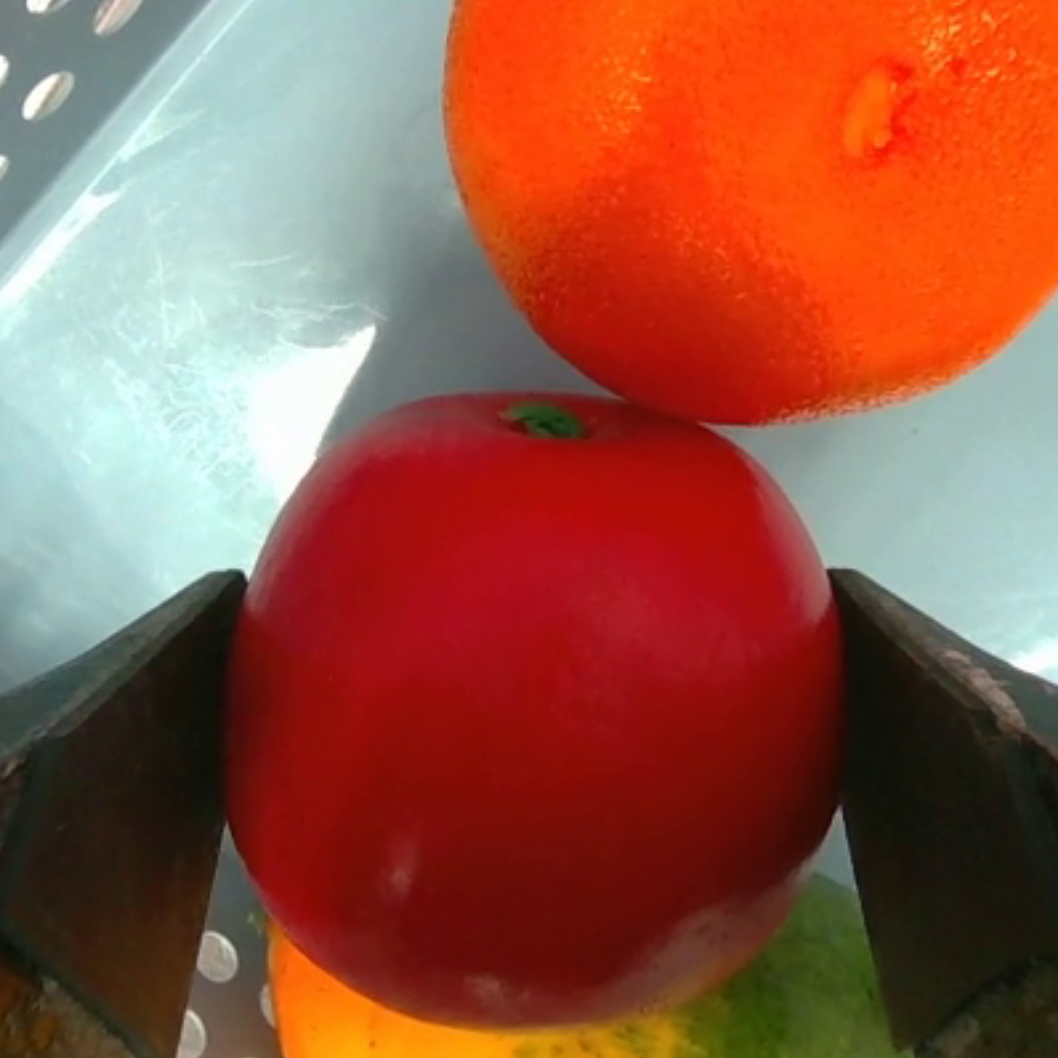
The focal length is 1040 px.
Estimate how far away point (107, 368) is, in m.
0.16
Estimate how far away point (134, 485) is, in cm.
16.7
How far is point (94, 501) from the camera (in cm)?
16.8
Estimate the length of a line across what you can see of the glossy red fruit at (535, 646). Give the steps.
Actual size ~ 6.8 cm
Opposite edges: (535, 392), (535, 1027)
Apparent size = 1027 - 392 = 635 px
